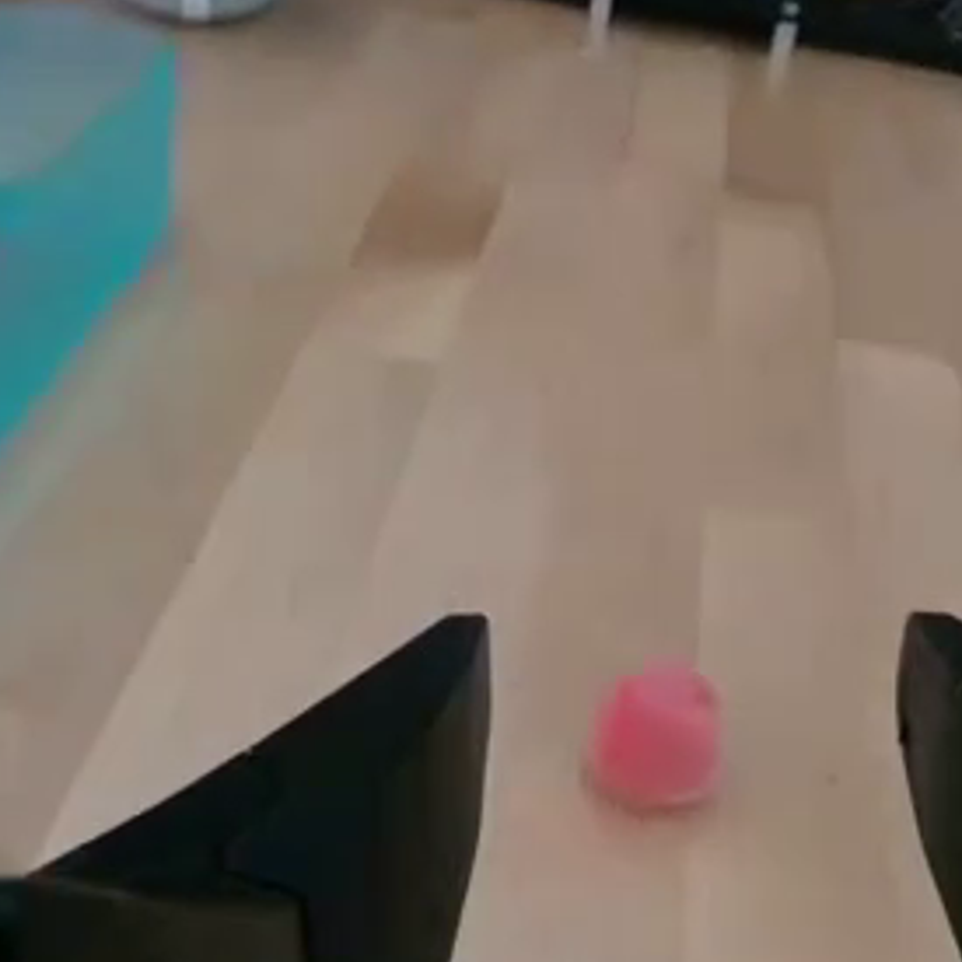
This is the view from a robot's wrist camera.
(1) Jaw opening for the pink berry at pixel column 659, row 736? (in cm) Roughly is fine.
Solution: about 3 cm
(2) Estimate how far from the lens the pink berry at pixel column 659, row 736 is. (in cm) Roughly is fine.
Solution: about 26 cm
